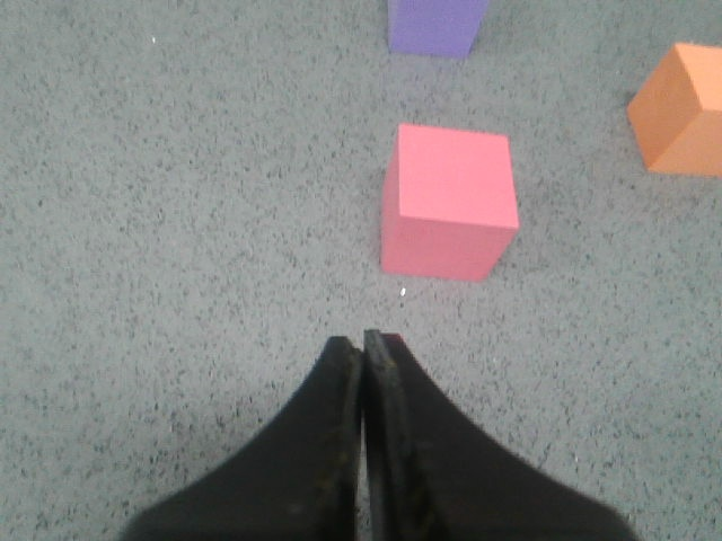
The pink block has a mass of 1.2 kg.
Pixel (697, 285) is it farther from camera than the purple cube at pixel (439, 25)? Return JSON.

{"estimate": false}

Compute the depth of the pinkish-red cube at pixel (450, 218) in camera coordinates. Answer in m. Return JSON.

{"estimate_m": 0.266}

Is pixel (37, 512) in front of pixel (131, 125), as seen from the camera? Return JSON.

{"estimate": true}

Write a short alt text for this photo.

A dark robot gripper reaches over a grey surface with colourful blocks on it.

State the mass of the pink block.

1.2 kg

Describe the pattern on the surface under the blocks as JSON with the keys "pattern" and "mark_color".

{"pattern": "speckled", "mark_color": "white"}

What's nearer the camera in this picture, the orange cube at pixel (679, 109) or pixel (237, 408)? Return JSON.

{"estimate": "pixel (237, 408)"}

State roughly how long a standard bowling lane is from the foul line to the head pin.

A standard bowling lane is about 18.3 metres (60 feet) from the foul line to the head pin.

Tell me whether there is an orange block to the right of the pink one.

Yes, there is.

